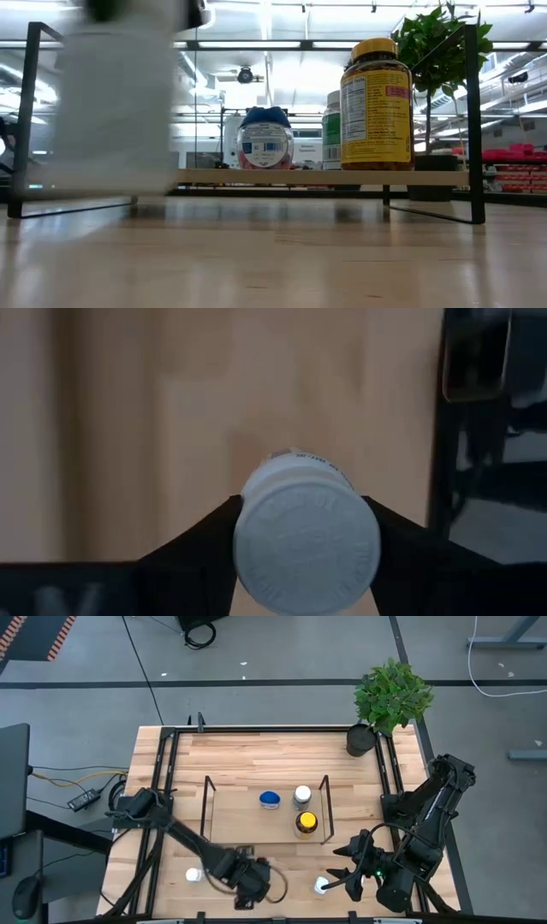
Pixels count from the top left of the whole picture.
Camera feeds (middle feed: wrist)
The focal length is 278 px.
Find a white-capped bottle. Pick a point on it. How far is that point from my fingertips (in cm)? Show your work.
Where the fingertips would meet: at (300, 512), depth ≈ 11.0 cm
White-capped bottle: at (308, 544), depth ≈ 8.2 cm
Ahead = object depth − fingertip depth = 8.2 − 11.0 = -2.8 cm
Right of the fingertips ≈ 0.0 cm
Down from the fingertips ≈ 0.5 cm
Straight-line distance = √(ahead² + right² + down²) = √((-2.8)² + 0.0² + 0.5²) = 2.8 cm
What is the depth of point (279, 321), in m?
0.186
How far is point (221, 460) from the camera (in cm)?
19.3
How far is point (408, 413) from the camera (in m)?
0.201
